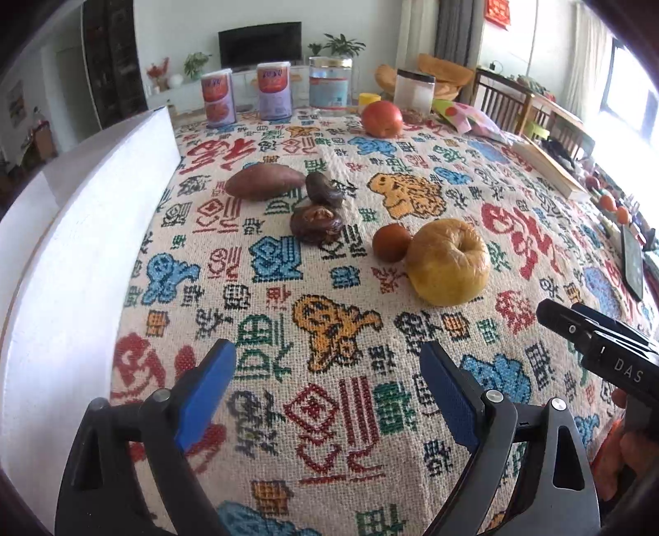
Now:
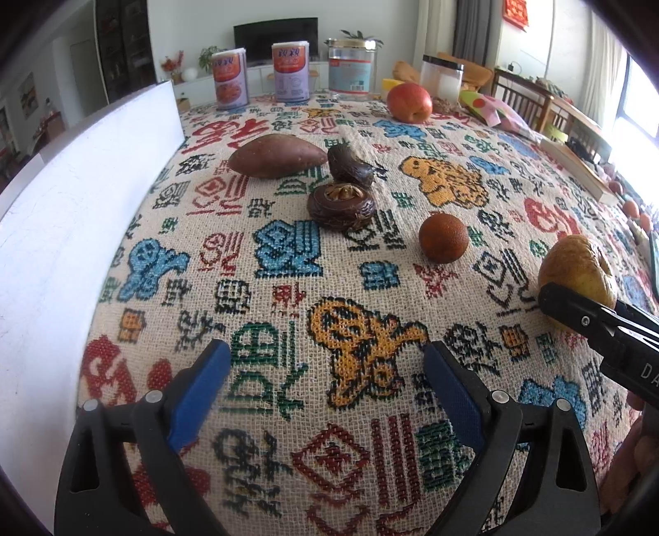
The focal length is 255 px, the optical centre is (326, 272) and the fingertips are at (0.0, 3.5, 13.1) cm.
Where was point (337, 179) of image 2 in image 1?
[313, 202]
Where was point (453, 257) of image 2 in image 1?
[405, 261]
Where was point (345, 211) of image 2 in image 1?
[318, 229]
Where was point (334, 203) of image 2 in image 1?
[310, 222]
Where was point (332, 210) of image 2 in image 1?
[308, 228]
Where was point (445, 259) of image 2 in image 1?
[398, 262]
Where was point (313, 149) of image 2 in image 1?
[294, 174]
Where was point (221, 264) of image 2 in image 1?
[226, 273]
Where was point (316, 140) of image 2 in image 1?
[297, 161]
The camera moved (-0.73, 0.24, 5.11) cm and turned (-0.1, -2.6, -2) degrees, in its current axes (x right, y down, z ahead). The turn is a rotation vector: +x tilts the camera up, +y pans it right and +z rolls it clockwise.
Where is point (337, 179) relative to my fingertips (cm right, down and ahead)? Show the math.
Same point in image 1: (313, 202)
Lens distortion: too large to triangulate
Estimated depth ≈ 17.7 cm
Right of the camera ≈ 0.8 cm
Down from the camera ≈ -6.8 cm
From the fingertips = (right, down, depth) - fingertips = (0.8, -6.8, 17.7) - (0.0, 3.5, 13.1) = (0.8, -10.3, 4.6) cm
Between the fingers? no
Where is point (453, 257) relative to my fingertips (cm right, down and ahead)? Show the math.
Same point in image 1: (405, 261)
Lens distortion: too large to triangulate
Estimated depth ≈ 13.9 cm
Right of the camera ≈ 7.6 cm
Down from the camera ≈ -1.0 cm
From the fingertips = (right, down, depth) - fingertips = (7.6, -1.0, 13.9) - (0.0, 3.5, 13.1) = (7.6, -4.5, 0.8) cm
Between the fingers? no
